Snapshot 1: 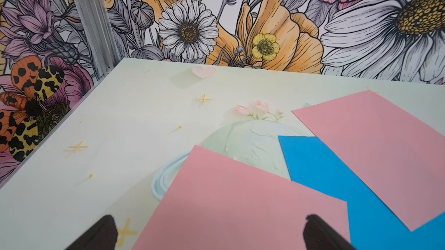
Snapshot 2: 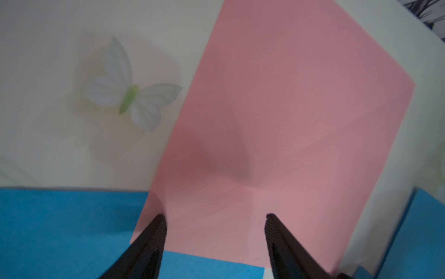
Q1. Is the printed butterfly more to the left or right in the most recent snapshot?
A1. left

